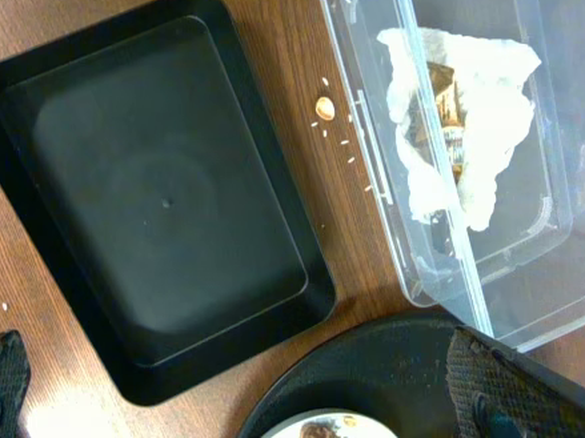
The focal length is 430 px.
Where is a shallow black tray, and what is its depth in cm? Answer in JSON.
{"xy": [116, 119], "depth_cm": 32.8}
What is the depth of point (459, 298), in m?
0.330
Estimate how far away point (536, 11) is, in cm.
37.7
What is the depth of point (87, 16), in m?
0.311
